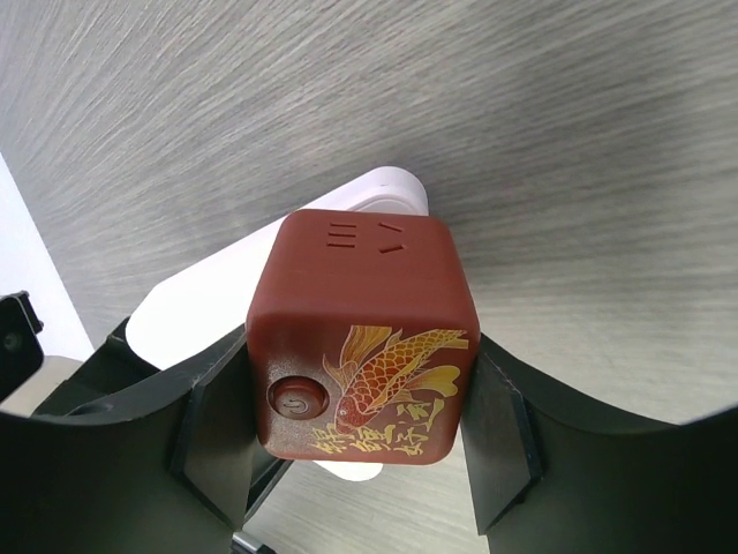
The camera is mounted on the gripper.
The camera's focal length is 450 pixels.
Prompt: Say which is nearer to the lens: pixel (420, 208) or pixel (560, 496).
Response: pixel (560, 496)

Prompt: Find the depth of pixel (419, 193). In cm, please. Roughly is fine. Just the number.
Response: 17

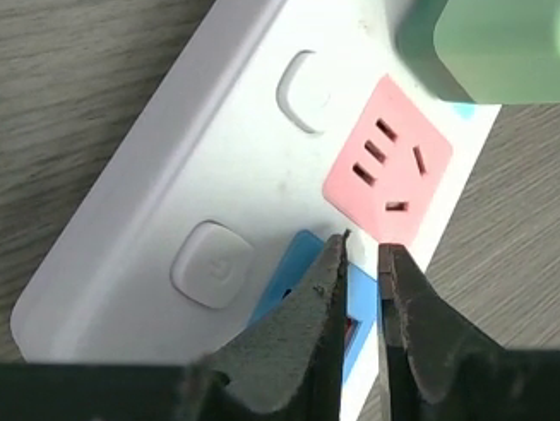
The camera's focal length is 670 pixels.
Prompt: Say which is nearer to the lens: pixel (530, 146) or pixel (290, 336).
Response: pixel (290, 336)

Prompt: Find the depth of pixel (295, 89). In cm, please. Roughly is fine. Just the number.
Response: 14

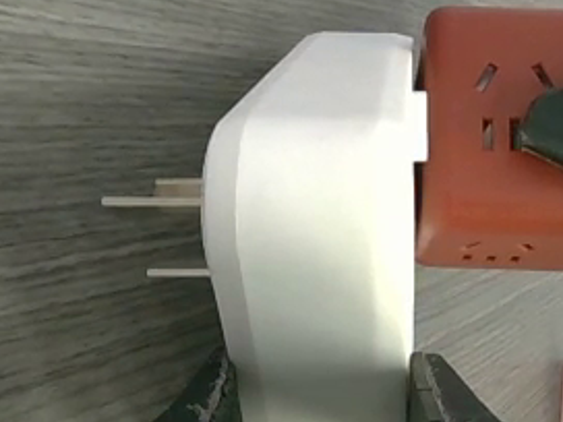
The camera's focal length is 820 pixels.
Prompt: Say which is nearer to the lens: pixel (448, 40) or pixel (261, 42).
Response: pixel (448, 40)

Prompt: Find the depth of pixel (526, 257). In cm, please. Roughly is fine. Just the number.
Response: 20

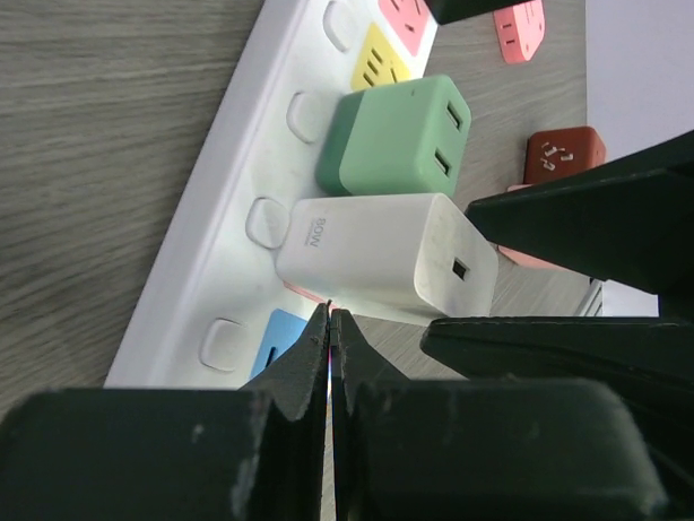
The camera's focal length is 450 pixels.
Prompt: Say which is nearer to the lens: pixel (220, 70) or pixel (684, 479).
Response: pixel (684, 479)

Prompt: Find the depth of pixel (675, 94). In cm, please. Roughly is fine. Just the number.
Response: 56

